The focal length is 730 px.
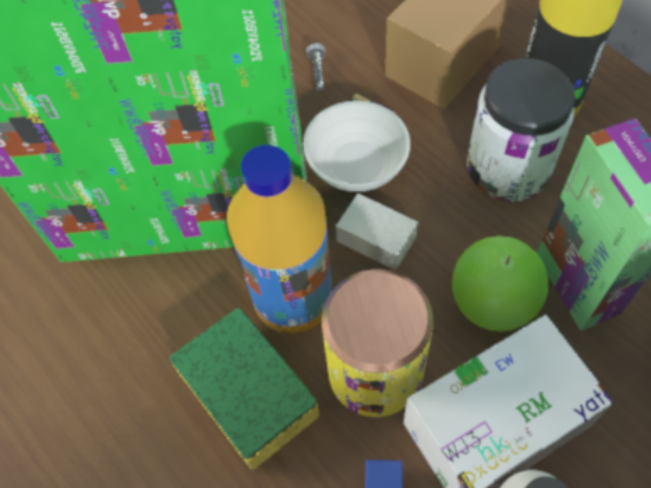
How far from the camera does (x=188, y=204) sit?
0.577m

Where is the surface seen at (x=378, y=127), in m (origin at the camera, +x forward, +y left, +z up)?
(0.676, -0.049, 0.108)

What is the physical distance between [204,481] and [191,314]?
13.5cm

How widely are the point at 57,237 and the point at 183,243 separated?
97mm

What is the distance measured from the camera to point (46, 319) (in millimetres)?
616

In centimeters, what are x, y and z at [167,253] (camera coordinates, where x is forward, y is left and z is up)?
(64.1, 13.4, -0.8)

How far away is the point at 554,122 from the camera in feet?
1.820

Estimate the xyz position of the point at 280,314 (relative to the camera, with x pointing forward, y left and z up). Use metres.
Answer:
(0.566, 0.034, -0.054)

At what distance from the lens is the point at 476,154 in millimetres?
624

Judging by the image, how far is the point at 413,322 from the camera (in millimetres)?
479

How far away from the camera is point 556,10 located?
1.907 feet

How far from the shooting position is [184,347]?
558 mm

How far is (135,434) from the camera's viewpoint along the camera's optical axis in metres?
0.566

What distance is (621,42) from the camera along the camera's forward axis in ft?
3.233
